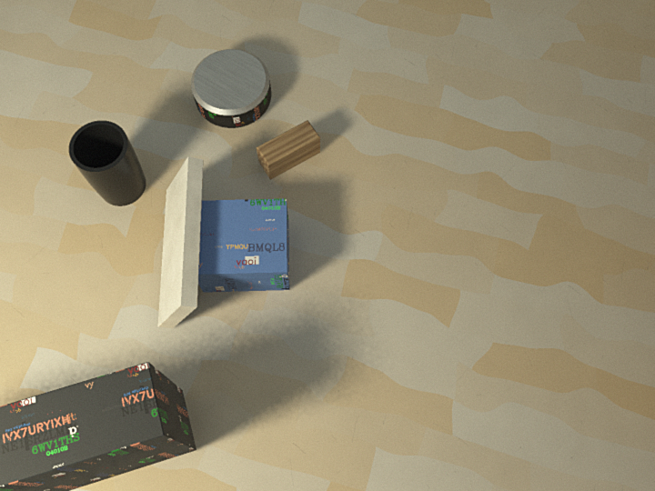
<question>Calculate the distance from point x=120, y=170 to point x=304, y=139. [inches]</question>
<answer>7.3</answer>
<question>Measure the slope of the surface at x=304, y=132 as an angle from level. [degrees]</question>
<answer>0</answer>
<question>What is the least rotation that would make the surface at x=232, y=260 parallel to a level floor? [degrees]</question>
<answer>0</answer>
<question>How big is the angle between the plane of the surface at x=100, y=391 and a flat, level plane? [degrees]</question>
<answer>0</answer>
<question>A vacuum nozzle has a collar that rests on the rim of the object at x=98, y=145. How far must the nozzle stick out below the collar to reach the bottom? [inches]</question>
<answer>2.9</answer>
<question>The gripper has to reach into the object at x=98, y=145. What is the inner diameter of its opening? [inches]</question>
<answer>1.9</answer>
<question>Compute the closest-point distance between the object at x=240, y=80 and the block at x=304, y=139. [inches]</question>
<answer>1.7</answer>
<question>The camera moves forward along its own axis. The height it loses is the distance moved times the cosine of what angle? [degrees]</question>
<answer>21</answer>
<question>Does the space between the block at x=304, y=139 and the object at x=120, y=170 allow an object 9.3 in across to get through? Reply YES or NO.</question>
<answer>NO</answer>
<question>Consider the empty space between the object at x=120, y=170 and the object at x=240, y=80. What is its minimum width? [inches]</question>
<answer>3.4</answer>
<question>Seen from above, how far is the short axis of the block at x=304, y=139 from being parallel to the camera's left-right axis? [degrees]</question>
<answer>57</answer>
